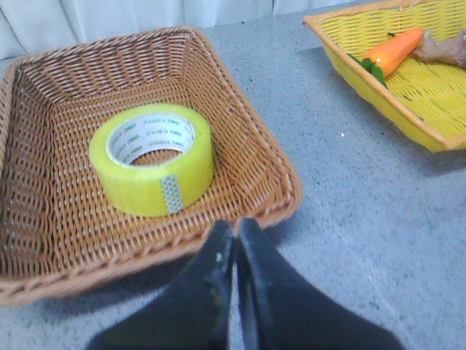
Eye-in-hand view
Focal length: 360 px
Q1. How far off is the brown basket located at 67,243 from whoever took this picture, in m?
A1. 0.311 meters

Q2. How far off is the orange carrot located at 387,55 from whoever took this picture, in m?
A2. 0.466 meters

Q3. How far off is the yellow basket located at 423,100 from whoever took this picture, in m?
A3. 0.456 meters

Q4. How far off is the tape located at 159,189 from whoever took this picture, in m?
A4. 0.302 meters

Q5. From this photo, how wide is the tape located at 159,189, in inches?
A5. 4.0 inches

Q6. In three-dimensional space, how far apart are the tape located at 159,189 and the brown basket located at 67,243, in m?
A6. 0.093 meters

